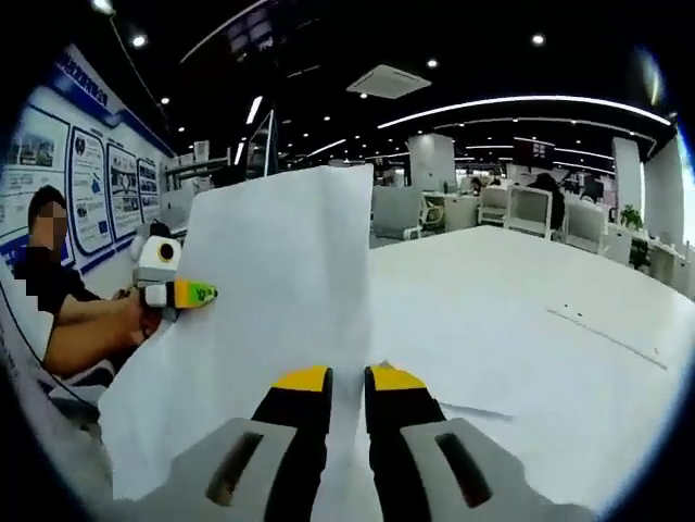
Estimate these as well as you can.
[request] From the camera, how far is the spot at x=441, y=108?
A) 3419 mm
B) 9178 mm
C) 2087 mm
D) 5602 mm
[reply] A
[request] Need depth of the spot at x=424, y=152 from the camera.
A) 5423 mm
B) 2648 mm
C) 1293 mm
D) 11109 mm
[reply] A
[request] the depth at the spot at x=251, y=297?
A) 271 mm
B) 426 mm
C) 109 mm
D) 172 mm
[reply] D
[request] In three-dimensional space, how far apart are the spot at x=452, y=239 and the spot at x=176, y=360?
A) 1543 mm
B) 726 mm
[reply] B
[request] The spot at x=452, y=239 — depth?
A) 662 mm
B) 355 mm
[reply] A
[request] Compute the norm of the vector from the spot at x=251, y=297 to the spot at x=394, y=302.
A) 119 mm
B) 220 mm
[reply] B
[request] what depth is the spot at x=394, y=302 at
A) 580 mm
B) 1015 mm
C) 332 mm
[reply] C
